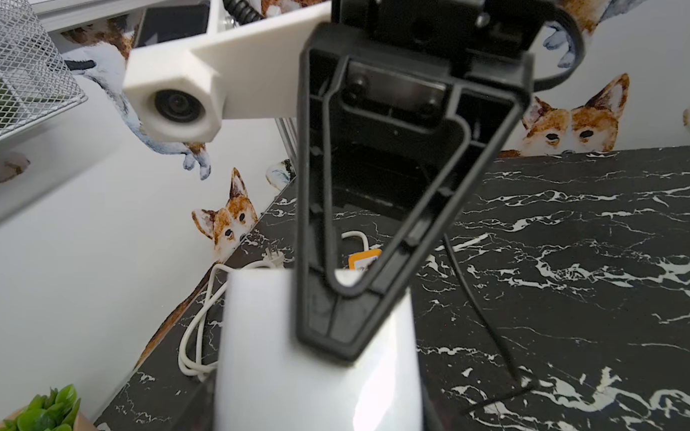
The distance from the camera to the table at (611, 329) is thirty-five centimetres.
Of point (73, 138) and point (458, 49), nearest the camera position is point (458, 49).
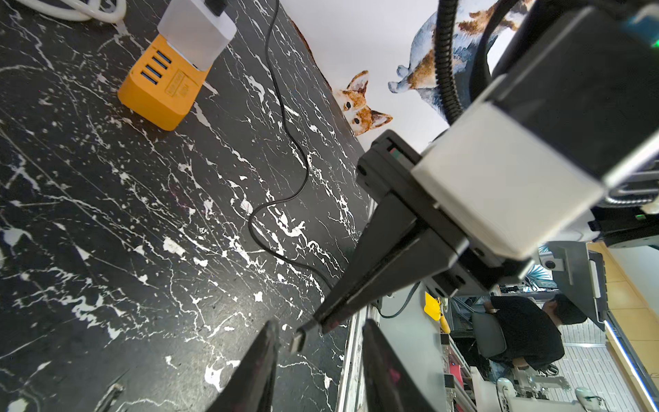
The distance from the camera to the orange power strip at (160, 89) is twenty centimetres.
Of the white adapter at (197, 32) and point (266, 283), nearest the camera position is the white adapter at (197, 32).
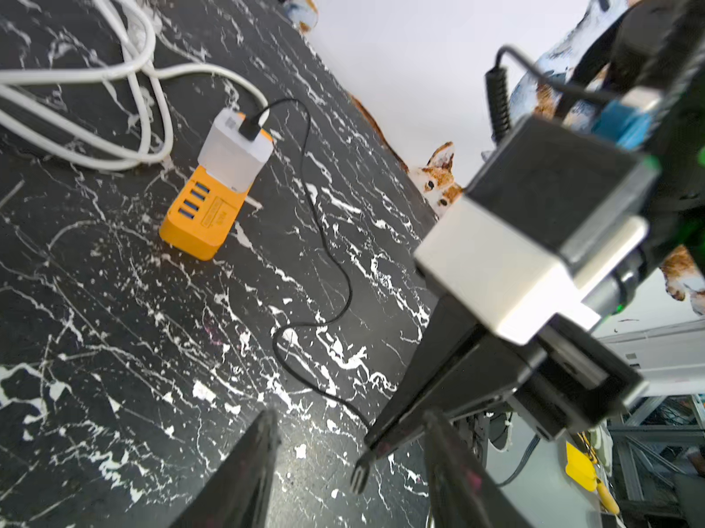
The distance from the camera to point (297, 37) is fifty-one centimetres.
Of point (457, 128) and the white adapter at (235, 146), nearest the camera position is the white adapter at (235, 146).
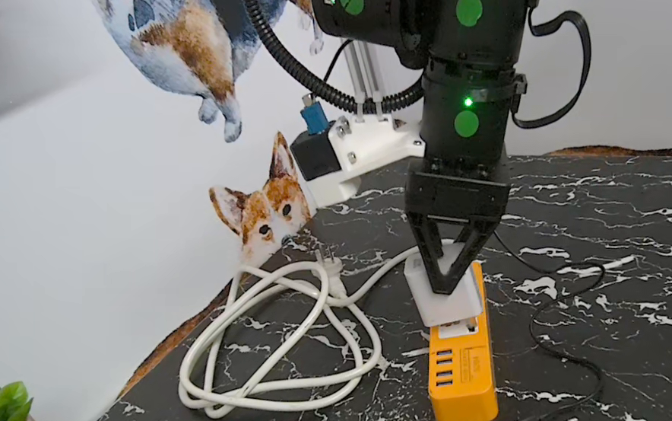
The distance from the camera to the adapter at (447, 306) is thirty-eight centimetres.
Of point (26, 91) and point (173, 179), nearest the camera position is point (26, 91).
